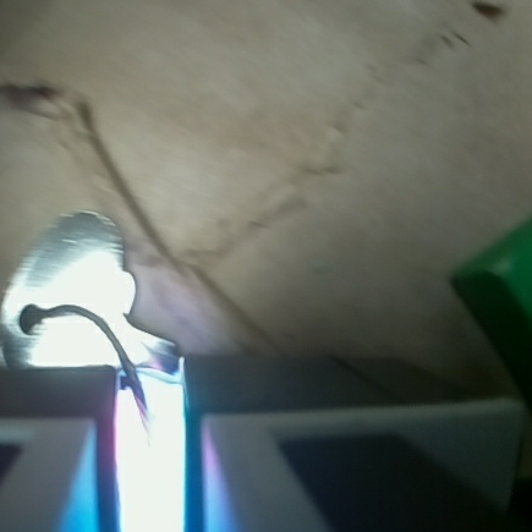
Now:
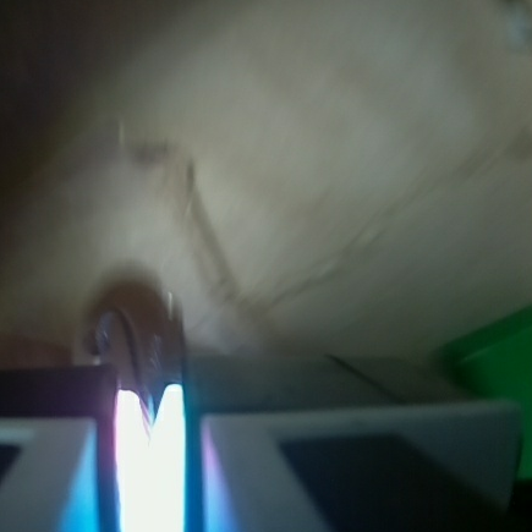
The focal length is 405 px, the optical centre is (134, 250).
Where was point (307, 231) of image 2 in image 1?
[242, 160]
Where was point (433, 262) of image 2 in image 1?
[406, 170]
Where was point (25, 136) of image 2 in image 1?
out of view
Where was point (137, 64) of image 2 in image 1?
[8, 2]
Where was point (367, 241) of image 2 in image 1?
[318, 159]
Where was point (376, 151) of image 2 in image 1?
[307, 49]
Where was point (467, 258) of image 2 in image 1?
[448, 158]
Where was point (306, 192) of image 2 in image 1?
[232, 113]
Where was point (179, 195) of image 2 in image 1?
[77, 144]
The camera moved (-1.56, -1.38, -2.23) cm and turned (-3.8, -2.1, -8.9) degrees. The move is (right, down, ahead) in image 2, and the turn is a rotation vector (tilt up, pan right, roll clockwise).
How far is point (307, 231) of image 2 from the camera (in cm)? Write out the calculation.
Match in image 1: (242, 160)
Lens distortion: small
Without the rotation = (242, 160) rotated by (3.8, 2.1, 8.9) degrees = (275, 150)
Shift in y = 150 − 231 = -81 px
Pixels from centre = 150 − 250 = -100 px
Depth = (focal length × move down − pixels from centre × move ahead) / shift = (405 × (-1.38) − (-100) × (-2.23)) / (-81) = (-558.9 − 223) / (-81) = -781.9 / (-81) = 9.7 cm
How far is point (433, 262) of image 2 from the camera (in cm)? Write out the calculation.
Match in image 1: (406, 170)
Lens distortion: too large to triangulate
Depth by eye ≈ 9.0 cm
